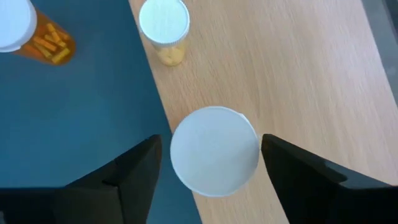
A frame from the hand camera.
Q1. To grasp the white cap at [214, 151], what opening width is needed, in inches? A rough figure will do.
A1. approximately 2 inches

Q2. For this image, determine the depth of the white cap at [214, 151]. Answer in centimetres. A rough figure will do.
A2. approximately 10 centimetres

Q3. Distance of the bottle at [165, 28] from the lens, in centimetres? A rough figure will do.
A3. approximately 11 centimetres

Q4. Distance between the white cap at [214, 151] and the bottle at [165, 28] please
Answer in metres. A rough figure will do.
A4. approximately 0.07 metres

